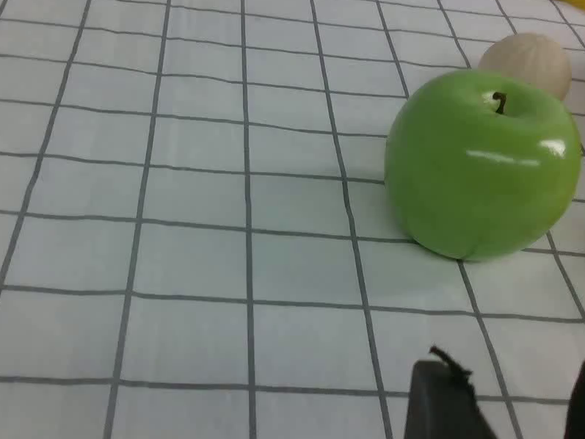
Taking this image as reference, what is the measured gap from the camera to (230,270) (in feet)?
0.894

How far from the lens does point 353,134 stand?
0.359m

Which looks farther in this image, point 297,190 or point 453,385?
point 297,190

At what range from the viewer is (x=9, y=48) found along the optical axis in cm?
36.5

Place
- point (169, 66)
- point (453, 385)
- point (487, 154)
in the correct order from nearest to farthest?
point (453, 385) → point (487, 154) → point (169, 66)

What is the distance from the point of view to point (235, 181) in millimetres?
314

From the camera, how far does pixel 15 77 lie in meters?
0.345

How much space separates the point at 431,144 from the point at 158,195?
12.1cm

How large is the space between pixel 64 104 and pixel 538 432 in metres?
0.262

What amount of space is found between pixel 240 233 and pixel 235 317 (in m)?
0.047

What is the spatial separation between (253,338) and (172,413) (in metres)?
0.044

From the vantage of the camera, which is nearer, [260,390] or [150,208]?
[260,390]

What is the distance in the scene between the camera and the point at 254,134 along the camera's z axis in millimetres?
344

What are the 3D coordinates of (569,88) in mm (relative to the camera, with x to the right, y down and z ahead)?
(175, -83, 435)

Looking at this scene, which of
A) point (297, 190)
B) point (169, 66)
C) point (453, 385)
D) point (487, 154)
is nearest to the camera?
point (453, 385)

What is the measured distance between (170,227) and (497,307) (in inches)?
5.62

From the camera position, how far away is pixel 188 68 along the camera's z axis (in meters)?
0.380

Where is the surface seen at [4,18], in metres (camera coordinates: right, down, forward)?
(-0.168, -0.117, 0.386)

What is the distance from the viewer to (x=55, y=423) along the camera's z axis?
0.211 meters

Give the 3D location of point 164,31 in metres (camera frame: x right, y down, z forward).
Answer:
(-0.078, -0.114, 0.404)

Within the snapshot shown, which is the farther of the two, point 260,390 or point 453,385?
point 260,390

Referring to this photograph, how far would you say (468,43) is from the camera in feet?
1.501

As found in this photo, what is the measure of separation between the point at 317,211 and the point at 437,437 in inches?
8.63
